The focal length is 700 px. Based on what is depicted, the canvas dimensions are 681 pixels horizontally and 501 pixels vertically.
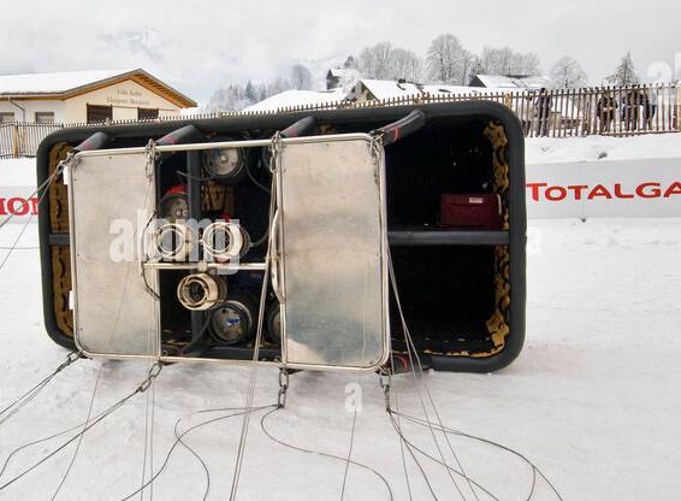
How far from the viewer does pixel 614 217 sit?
592 inches

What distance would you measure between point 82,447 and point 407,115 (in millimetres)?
3202

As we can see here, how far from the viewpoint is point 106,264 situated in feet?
16.4

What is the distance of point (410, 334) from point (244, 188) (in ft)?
6.61

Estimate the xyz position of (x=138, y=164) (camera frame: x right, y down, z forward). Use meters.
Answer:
(-1.46, -0.63, 4.91)

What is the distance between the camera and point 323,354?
15.7ft

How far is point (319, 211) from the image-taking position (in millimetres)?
4789

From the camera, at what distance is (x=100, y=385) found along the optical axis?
5.26 meters

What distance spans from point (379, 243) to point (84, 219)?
216cm

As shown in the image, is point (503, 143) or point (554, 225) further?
point (554, 225)

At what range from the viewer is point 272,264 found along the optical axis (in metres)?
4.80

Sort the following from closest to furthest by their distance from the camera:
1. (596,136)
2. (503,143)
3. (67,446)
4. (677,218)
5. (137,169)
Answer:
(67,446) < (137,169) < (503,143) < (677,218) < (596,136)

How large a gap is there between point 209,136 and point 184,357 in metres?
1.76

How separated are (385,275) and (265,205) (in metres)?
2.15

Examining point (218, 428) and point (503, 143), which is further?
point (503, 143)

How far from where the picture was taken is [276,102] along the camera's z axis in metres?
50.4

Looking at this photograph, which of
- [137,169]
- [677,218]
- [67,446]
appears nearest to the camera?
[67,446]

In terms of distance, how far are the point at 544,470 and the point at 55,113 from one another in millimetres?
34397

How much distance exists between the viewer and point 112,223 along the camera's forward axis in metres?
4.97

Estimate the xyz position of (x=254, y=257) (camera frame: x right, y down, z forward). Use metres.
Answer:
(-0.79, 0.06, 6.26)

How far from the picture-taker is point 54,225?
5.84 meters

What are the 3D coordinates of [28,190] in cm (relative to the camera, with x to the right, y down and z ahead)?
(-825, -165, 1738)
